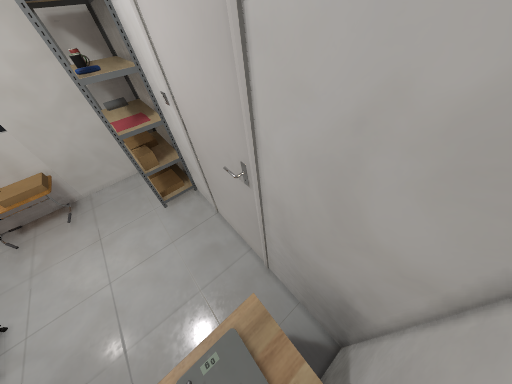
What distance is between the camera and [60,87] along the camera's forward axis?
1854mm

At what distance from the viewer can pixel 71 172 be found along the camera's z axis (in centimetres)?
225.7

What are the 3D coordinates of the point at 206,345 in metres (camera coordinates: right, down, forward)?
(-0.174, 0.538, 0.635)

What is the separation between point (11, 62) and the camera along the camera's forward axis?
160.3cm

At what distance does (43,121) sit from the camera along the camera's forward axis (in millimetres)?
1897

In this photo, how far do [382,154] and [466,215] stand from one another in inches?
6.50

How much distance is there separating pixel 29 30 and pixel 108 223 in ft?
6.148

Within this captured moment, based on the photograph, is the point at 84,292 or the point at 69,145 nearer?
the point at 84,292

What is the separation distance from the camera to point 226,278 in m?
1.561

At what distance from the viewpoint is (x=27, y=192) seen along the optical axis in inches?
72.13

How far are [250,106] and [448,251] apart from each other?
61.7cm

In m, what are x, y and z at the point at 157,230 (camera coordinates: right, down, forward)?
(-1.078, 0.421, 1.980)

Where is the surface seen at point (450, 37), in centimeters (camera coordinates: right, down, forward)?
(24.4, -19.4, 22.7)

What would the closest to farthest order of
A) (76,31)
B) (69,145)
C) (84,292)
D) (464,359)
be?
(464,359) < (84,292) < (76,31) < (69,145)

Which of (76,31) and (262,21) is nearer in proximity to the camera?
(262,21)

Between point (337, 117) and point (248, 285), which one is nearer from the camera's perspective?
point (337, 117)

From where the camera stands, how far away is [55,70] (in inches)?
70.04

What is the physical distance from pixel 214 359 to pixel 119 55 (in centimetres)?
259.8

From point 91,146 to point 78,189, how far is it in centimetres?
62.7

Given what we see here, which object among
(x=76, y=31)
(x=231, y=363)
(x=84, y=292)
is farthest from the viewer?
(x=76, y=31)

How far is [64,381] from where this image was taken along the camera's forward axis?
119.9 cm

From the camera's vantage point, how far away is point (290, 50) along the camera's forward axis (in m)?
0.399

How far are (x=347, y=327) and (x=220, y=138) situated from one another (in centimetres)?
118.8
